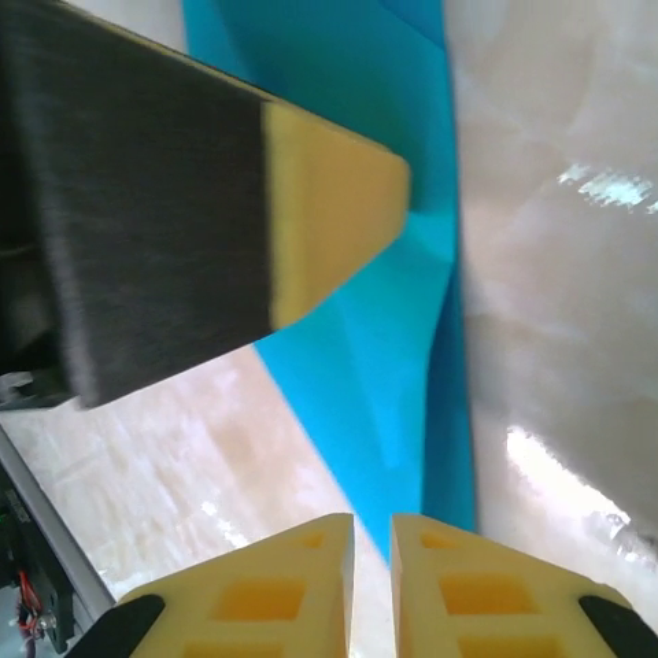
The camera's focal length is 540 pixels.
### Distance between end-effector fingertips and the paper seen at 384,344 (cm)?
4.9 cm.

